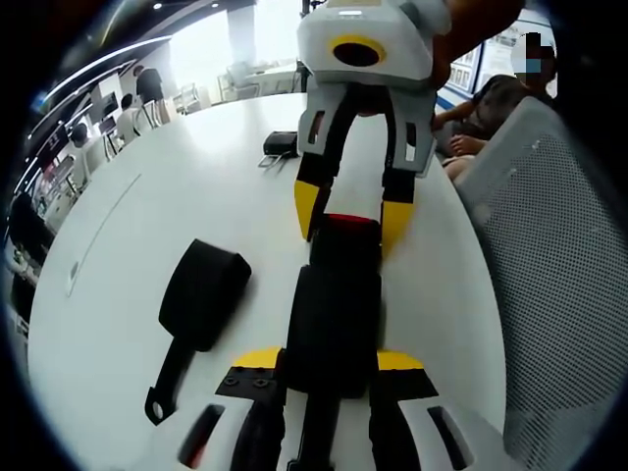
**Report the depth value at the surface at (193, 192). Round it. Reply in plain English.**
Looks like 9 inches.

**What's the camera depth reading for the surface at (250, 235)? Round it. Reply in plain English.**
Maybe 7 inches.

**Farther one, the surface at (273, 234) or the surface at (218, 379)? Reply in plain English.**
Farther: the surface at (273, 234)

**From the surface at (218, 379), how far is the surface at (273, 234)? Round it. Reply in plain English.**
approx 5 inches

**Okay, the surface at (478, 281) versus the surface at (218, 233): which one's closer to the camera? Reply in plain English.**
Should be the surface at (478, 281).

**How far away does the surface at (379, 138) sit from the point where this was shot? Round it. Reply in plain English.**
Approximately 12 inches.

